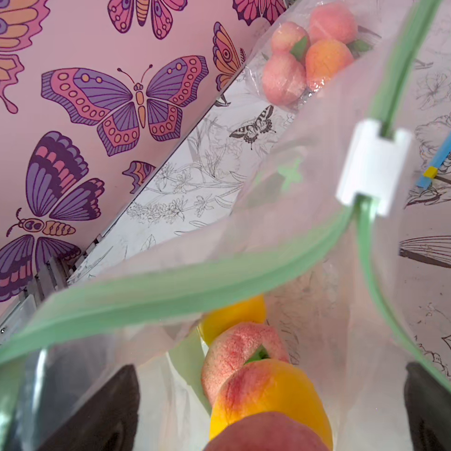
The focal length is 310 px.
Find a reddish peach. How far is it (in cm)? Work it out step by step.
Position in the image: (332, 21)
Endpoints: (309, 21), (356, 23)
Span in the image = sqrt((356 - 309)^2 + (23 - 21)^2) = 47 px
Physical span ≈ 6.9 cm
Depth = focal length * physical span / span in the image = 310 * 6.9 / 47 = 45.5 cm
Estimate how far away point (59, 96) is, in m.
0.51
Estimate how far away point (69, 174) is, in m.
0.57
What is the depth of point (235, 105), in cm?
57.5
